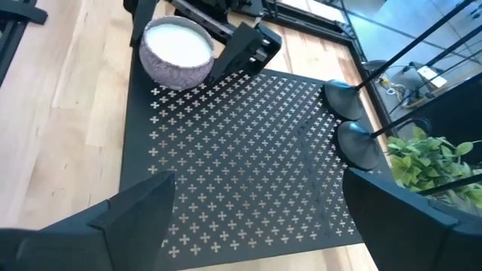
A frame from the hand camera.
- How far is the plant @ 429,165 laterally from where the fingertips are (millimetres)?
= right by 294
- the depth at the plant @ 429,165 (millimetres)?
= 388
